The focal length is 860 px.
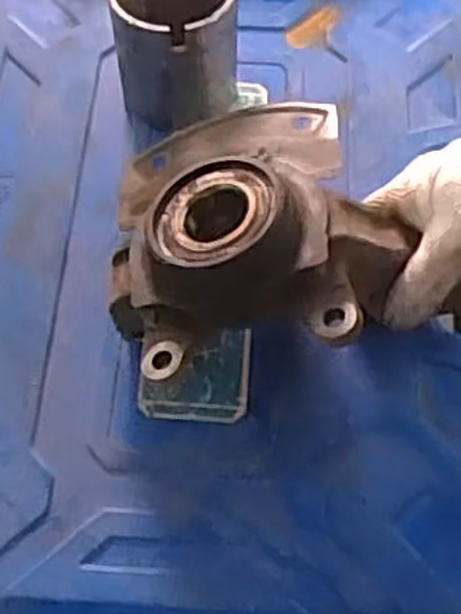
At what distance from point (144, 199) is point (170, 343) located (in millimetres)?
101

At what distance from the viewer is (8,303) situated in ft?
1.910

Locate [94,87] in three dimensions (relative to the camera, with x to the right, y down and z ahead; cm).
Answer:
(-10.4, -16.8, 65.8)

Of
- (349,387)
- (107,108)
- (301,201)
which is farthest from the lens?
(107,108)

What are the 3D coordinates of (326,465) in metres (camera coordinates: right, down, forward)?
(0.057, 0.094, 0.514)

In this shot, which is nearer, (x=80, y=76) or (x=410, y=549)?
(x=410, y=549)

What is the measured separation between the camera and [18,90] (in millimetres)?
669

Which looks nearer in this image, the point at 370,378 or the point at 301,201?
the point at 301,201

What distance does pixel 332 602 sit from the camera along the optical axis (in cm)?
47.6

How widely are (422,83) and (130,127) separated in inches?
8.83

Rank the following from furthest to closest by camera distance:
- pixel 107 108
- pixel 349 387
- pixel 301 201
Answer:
1. pixel 107 108
2. pixel 349 387
3. pixel 301 201

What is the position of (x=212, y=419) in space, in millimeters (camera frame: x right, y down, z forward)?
(-11, 69, 530)

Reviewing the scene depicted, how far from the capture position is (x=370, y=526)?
49.7 centimetres

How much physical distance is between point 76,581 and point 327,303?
0.210 m

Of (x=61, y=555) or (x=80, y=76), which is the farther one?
(x=80, y=76)

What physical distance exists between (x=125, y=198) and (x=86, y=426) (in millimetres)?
145

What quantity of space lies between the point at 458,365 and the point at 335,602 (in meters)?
0.162

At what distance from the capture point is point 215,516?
50.0 centimetres

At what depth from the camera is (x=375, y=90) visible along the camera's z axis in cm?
66.1

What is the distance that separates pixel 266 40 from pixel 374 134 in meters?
0.127

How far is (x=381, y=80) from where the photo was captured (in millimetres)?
665

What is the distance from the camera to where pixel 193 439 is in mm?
524

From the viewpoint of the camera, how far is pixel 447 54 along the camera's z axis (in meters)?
0.669
